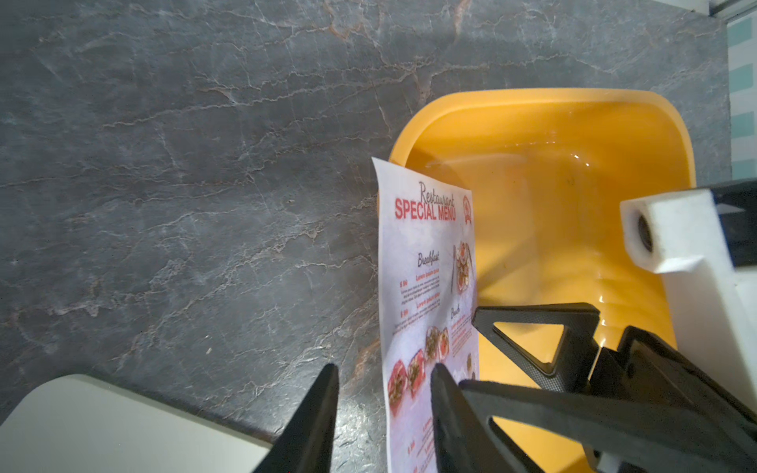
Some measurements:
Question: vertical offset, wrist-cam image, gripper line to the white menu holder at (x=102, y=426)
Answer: Down 7.0 centimeters

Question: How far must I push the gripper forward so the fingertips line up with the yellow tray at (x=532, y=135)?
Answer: Roughly 16.4 centimeters

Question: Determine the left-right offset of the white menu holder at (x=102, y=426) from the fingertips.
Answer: Left 15.6 centimeters

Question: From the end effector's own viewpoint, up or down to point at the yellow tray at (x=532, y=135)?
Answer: Up

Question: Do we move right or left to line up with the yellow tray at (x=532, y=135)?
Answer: Right

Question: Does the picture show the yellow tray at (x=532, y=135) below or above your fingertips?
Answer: Above

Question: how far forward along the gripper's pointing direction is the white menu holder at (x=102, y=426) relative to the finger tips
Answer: Roughly 2.3 centimeters

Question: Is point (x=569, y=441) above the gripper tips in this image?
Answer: No

